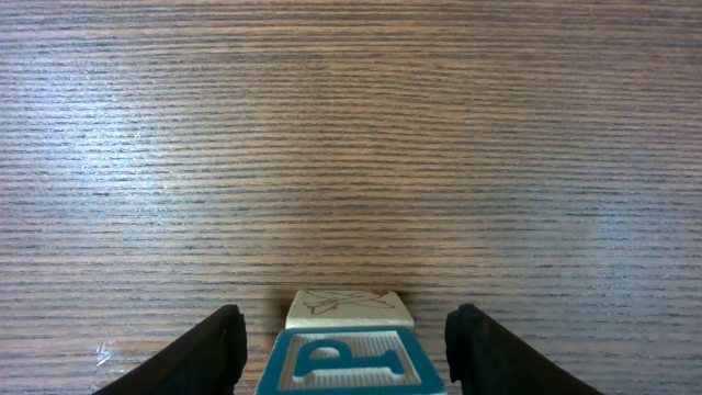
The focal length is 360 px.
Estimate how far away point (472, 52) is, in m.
0.113
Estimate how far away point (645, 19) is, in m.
0.115
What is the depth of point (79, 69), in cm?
10.9
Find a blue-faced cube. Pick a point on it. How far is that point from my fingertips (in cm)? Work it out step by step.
Where the fingertips would meet: pixel (348, 324), depth: about 9.5 cm
Blue-faced cube: pixel (344, 361), depth: about 6.9 cm
Forward = object depth - fingertip depth = 6.9 - 9.5 = -2.6 cm
Right of the fingertips: about 0.0 cm
Down from the fingertips: about -0.2 cm
Distance = sqrt(forward^2 + right^2 + down^2) = sqrt((-2.6)^2 + 0.0^2 + (-0.2)^2) = 2.6 cm
